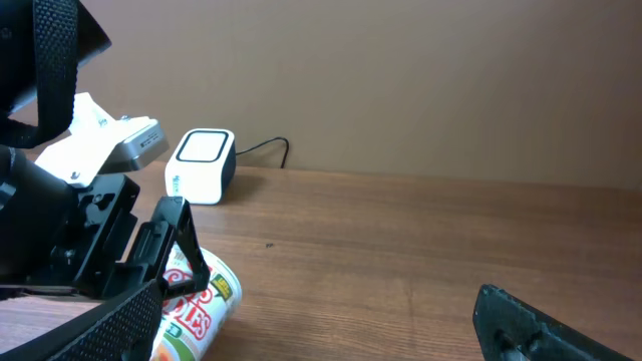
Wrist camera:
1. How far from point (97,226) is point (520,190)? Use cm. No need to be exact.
63 centimetres.
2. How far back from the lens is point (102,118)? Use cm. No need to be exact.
23 centimetres.
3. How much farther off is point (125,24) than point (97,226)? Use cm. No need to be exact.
39 centimetres.
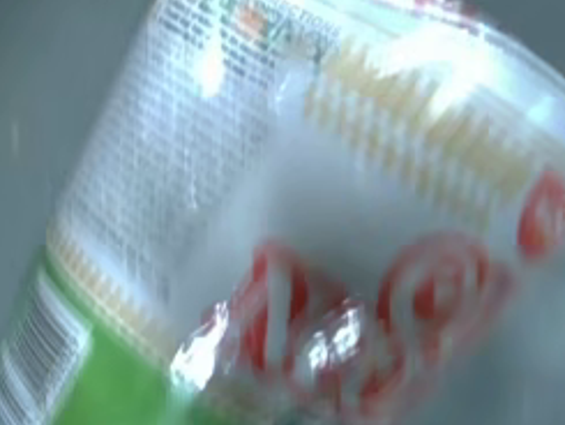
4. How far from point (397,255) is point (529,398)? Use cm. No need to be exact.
11 centimetres.
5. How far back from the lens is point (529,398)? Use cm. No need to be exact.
20 centimetres.
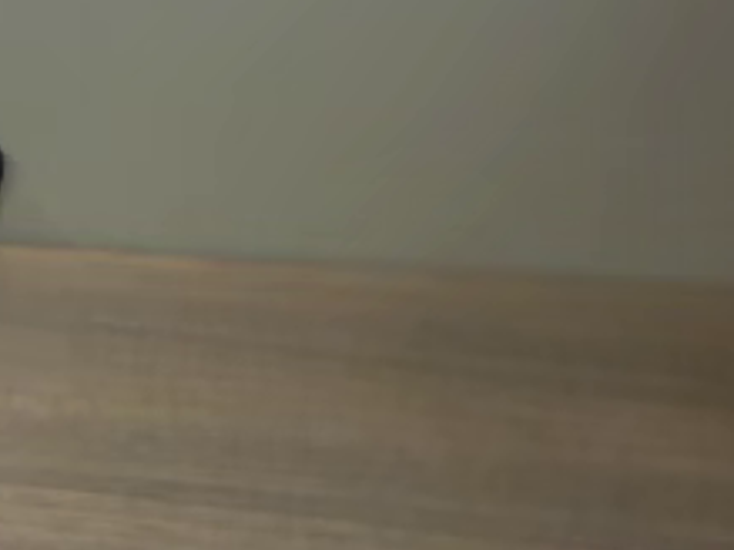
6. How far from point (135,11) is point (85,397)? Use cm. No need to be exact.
22 centimetres.
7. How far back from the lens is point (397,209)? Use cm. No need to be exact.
63 centimetres.
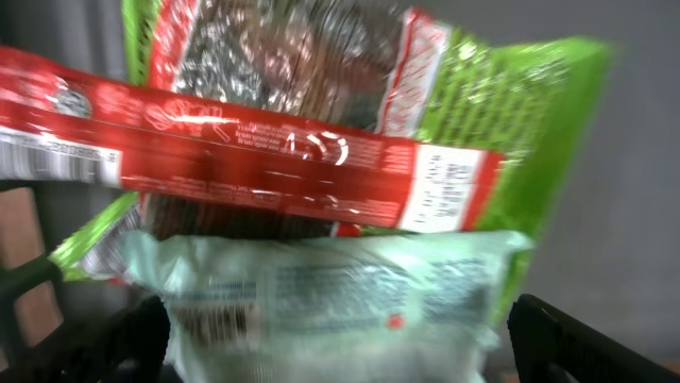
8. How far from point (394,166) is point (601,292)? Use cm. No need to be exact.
15 centimetres.
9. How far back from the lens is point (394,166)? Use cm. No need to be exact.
11 centimetres.
